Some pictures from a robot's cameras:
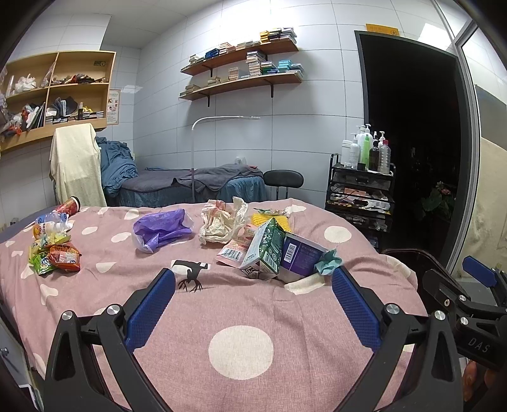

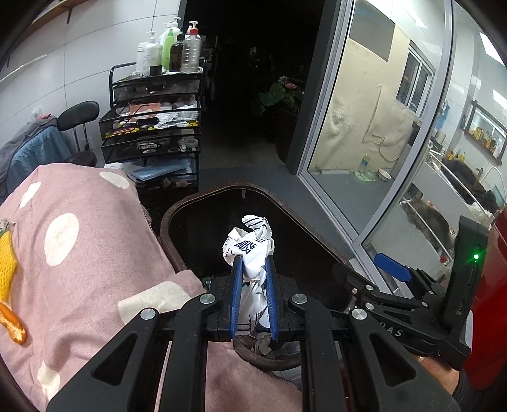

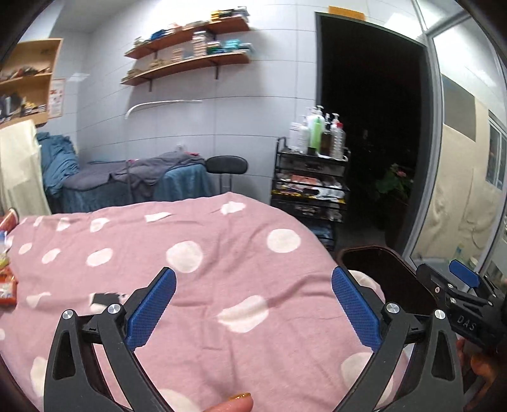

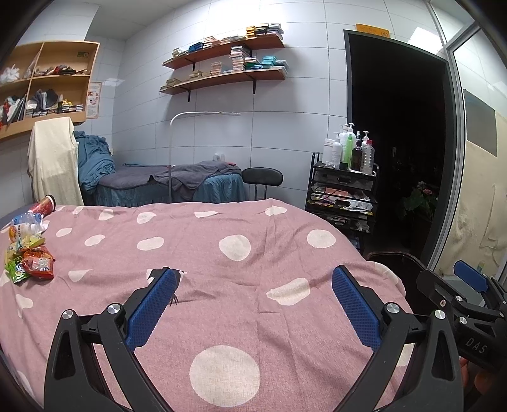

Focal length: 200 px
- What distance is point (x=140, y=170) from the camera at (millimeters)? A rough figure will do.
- 1532 millimetres
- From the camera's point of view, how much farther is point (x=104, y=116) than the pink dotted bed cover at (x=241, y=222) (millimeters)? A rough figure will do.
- 1520 millimetres
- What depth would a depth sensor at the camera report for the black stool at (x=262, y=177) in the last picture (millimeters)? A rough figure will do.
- 1432 millimetres
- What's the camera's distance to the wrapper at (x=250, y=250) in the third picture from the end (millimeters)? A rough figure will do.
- 126 millimetres
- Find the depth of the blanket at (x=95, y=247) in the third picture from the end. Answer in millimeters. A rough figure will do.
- 153 millimetres
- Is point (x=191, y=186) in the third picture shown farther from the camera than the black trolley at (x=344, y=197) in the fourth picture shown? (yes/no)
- yes
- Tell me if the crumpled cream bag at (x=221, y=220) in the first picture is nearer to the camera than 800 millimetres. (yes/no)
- yes
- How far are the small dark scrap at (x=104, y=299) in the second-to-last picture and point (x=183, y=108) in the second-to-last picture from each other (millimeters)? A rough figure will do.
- 1570 millimetres
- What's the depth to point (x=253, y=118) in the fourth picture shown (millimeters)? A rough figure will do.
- 1436 millimetres
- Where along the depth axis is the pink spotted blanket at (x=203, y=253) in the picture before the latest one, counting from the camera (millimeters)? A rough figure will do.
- 356 millimetres
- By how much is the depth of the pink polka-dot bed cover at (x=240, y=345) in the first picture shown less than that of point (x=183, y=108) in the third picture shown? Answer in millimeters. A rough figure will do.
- 1182 millimetres
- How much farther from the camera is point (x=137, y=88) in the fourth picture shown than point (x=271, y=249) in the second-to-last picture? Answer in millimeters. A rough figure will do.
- 1454 millimetres
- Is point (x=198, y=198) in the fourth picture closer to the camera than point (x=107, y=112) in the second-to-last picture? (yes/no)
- yes
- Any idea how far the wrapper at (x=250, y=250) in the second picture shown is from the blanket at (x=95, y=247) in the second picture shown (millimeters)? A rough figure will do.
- 169 millimetres
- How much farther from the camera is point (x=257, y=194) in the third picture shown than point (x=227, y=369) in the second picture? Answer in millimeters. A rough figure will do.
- 1360 millimetres
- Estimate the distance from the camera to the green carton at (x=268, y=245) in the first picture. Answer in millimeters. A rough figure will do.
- 307 millimetres
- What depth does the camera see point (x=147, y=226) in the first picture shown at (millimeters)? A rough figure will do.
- 397 millimetres
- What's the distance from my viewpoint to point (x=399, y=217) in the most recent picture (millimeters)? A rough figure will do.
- 1739 millimetres
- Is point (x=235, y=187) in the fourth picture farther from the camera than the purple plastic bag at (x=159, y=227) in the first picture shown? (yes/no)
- yes
